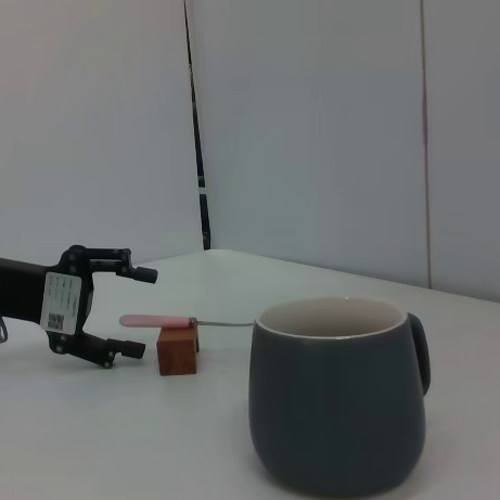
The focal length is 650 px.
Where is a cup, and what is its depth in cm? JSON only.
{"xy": [340, 366], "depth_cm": 31.8}
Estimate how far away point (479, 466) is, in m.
0.356
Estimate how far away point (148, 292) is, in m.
0.805
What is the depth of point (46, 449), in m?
0.422
